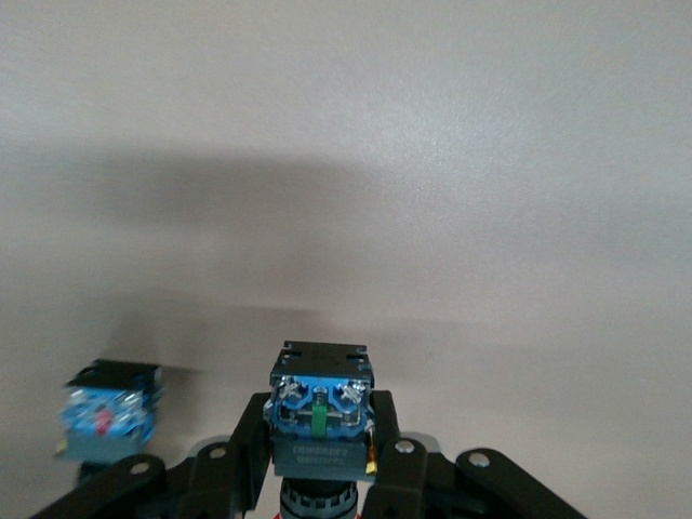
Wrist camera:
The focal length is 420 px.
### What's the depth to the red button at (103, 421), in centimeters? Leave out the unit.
19.5

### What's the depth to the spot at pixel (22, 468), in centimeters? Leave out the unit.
22.9

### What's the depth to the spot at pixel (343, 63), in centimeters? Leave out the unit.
18.7

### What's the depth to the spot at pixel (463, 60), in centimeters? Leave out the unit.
18.8

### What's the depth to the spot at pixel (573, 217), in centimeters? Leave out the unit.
20.7

